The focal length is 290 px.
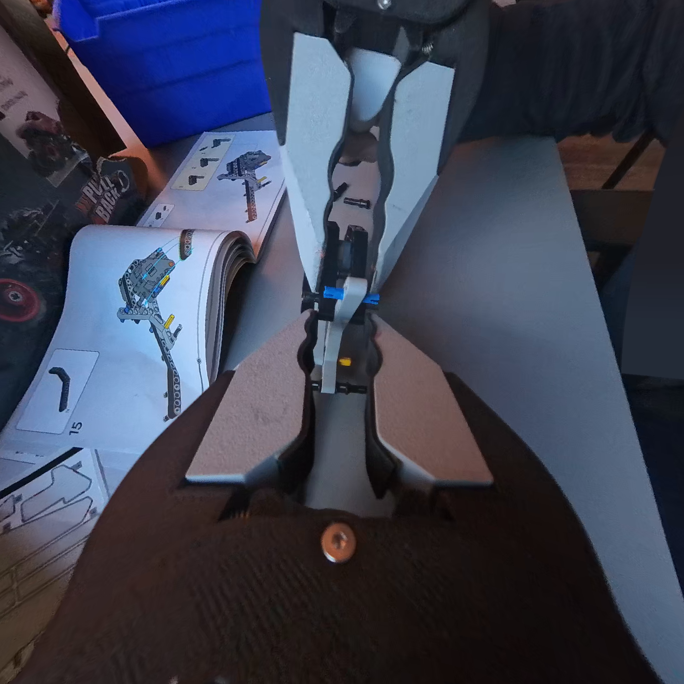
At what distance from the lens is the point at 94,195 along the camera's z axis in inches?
9.03

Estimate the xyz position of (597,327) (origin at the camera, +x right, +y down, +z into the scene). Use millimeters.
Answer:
(167, -10, 187)

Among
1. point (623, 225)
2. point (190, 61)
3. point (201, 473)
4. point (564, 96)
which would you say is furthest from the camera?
point (623, 225)

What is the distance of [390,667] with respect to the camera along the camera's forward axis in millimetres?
38

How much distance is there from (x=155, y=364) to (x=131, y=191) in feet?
0.584

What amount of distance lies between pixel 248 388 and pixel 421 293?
15.7 centimetres

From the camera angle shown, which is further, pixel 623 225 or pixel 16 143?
pixel 623 225

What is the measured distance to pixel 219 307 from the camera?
186 mm

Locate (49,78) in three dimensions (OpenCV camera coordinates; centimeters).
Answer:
(-20.0, -18.0, 19.6)

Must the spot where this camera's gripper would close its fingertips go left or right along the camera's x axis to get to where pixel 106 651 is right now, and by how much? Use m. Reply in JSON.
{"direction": "left", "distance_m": 0.032}

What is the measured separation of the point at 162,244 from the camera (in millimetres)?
192

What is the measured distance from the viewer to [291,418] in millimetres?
78

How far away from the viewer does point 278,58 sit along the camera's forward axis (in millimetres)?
115

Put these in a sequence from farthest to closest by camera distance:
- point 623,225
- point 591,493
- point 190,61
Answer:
point 623,225
point 190,61
point 591,493

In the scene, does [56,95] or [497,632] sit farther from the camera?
[56,95]

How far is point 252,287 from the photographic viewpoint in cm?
22.3

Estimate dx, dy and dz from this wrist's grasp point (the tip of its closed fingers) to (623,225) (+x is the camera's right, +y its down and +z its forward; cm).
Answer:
(31.7, -11.6, 17.0)

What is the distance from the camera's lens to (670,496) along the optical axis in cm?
14.8

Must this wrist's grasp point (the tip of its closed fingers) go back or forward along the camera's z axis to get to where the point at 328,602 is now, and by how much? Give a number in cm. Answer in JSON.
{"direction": "back", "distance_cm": 10.9}

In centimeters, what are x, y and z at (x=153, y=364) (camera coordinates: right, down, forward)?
(-12.4, 1.5, 18.9)

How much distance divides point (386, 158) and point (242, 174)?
218 millimetres

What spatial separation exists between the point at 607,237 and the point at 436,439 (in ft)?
1.283

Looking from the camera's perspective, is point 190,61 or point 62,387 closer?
point 62,387

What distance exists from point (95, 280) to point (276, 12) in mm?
193

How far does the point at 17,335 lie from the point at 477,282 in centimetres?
31.2

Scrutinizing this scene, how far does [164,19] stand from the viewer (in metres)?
0.256

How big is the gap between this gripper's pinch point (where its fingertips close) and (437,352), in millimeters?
75
